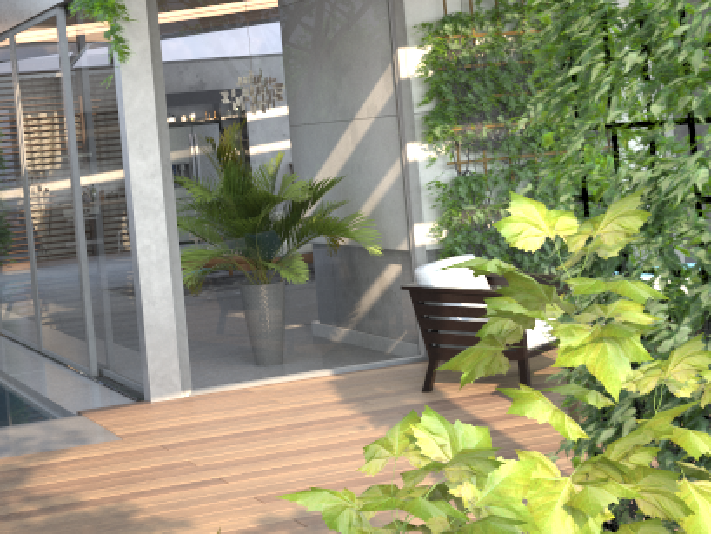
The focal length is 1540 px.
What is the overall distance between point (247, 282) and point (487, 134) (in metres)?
1.96

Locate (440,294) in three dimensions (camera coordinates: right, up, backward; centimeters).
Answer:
(50, -16, -923)

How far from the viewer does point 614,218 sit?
7.99 feet

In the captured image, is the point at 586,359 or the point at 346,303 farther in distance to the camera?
the point at 346,303

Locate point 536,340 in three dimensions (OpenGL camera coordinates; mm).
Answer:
(1052, -420, -9118)

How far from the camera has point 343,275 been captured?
34.1 ft

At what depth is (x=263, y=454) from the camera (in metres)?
7.95

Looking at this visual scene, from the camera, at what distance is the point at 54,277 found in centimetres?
1216

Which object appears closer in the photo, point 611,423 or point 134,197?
point 611,423

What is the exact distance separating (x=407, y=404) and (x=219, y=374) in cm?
158

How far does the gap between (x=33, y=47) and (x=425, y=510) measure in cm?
1049

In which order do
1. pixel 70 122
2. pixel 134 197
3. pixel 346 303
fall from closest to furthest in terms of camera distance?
pixel 134 197 < pixel 346 303 < pixel 70 122

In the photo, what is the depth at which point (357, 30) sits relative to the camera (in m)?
10.3

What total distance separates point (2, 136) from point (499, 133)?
16.7ft

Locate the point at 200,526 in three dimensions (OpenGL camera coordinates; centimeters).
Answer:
(-66, -109, -659)

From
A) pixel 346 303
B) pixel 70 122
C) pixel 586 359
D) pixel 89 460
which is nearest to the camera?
pixel 586 359

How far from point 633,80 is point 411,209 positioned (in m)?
6.01

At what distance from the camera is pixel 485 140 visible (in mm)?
10552

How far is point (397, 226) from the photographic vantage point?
10.5 meters

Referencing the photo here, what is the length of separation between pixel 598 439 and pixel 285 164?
5.73m

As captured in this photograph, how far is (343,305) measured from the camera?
1039cm

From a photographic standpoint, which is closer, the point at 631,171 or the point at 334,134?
the point at 631,171

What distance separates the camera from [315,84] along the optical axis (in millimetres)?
10236
